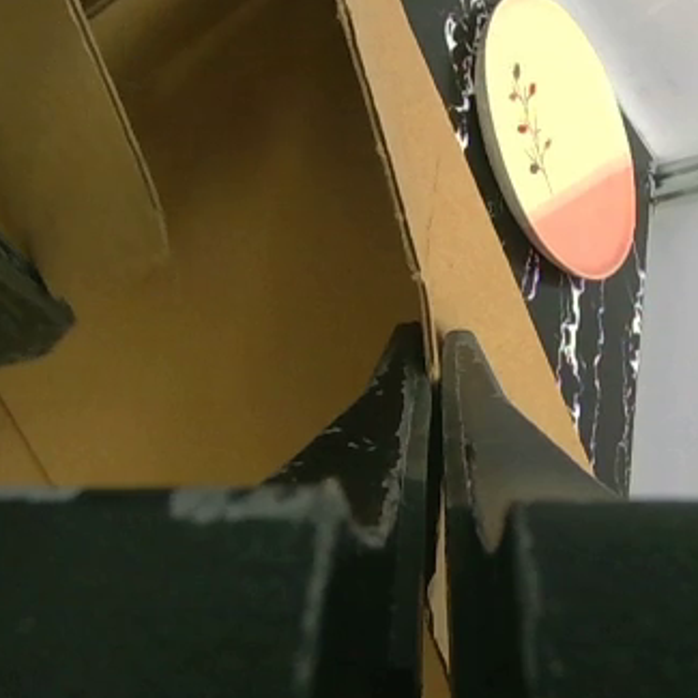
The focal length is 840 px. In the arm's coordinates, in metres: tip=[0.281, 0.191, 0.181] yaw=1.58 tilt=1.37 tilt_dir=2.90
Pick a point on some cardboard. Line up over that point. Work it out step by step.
Cardboard: pixel (215, 239)
Spot straight below the gripper: (310, 373)
Error right in the picture ≈ -0.021 m
Error up in the picture ≈ 0.024 m
Picture right, in the arm's axes = (cos(yaw), sin(yaw)) = (cos(1.58), sin(1.58)) = (-0.009, 1.000)
Picture up, in the arm's axes = (-sin(yaw), cos(yaw)) = (-1.000, -0.009)
Move = error right * picture right + error up * picture up = -0.021 * (-0.009, 1.000) + 0.024 * (-1.000, -0.009) = (-0.024, -0.021) m
Goal = tip + move = (0.281, 0.191) + (-0.024, -0.021) = (0.257, 0.170) m
Distance to move = sqrt((-0.024)^2 + (-0.021)^2) = 0.032 m
Lined up already (within 0.02 m)? 0.032 >= 0.02, so no
